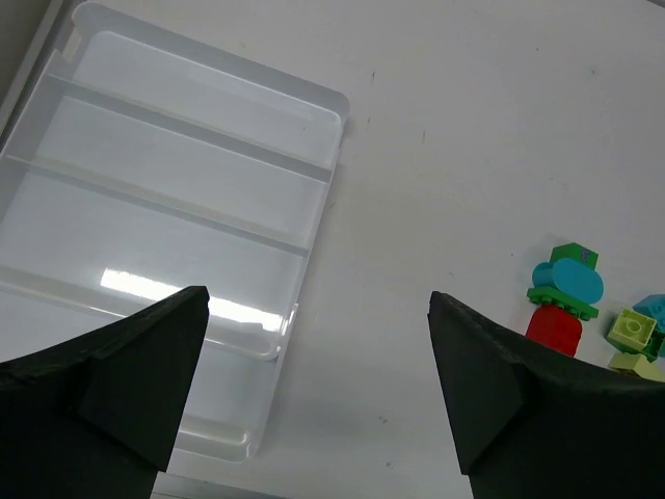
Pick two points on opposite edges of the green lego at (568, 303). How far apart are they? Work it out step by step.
Real span ~ 7.0 cm
Edge pixels: (529, 290), (597, 314)
Span in the image = sqrt((597 - 529)**2 + (314 - 290)**2) = 72 px
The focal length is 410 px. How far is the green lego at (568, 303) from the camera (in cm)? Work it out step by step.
Distance from the camera = focal length * real span / span in the image = 410 * 7.0 / 72 = 39.9 cm
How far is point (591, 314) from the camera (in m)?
0.415
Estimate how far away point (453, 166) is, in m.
0.448
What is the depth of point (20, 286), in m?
0.339
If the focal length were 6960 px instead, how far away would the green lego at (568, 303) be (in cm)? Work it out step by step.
Distance from the camera = focal length * real span / span in the image = 6960 * 7.0 / 72 = 676.7 cm
